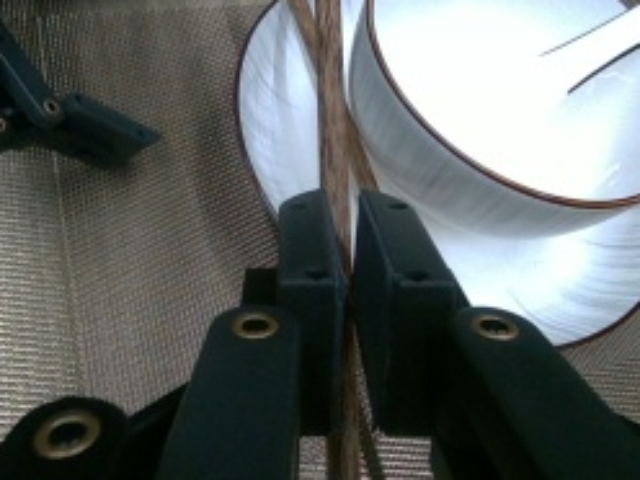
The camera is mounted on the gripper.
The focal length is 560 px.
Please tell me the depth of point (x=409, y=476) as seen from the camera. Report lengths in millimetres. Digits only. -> 191
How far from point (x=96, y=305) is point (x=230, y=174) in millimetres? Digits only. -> 73
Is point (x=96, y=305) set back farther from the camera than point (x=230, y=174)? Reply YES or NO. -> NO
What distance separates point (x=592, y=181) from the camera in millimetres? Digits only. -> 199
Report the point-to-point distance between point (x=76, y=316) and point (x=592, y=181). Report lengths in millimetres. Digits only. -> 182
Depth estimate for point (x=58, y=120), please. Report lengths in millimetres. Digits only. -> 165
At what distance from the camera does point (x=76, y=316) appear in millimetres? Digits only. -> 185
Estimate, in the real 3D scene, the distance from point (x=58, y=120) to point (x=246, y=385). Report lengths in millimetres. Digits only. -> 136
